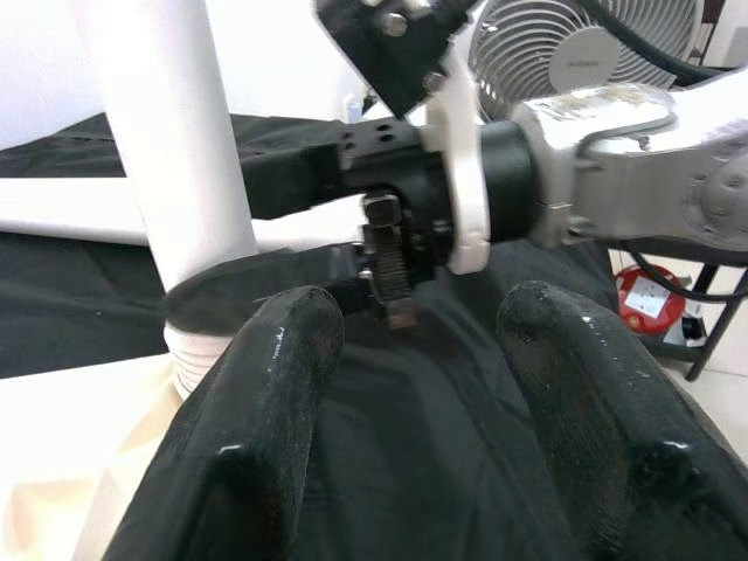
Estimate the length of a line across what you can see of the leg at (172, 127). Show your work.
Physical span ≈ 3.8 cm
Opposite edges: (117, 146), (227, 110)
Span in the image = √((227 - 117)² + (146 - 110)²) = 116 px
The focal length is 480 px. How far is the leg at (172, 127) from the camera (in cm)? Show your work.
Distance from the camera = focal length · physical span / span in the image = 480 · 3.8 / 116 = 15.7 cm
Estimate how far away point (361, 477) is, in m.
0.195
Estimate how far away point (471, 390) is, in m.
0.227
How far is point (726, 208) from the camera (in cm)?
16.4
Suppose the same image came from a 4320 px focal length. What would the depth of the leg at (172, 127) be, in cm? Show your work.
Distance from the camera = focal length · physical span / span in the image = 4320 · 3.8 / 116 = 141.5 cm
